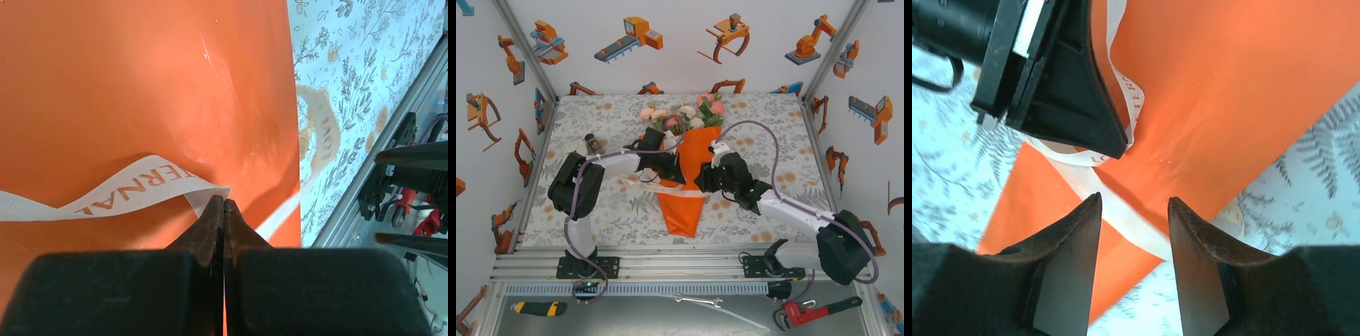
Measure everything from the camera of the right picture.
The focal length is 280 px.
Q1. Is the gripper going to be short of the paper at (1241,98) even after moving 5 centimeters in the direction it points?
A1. yes

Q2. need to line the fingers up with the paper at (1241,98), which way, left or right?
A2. right

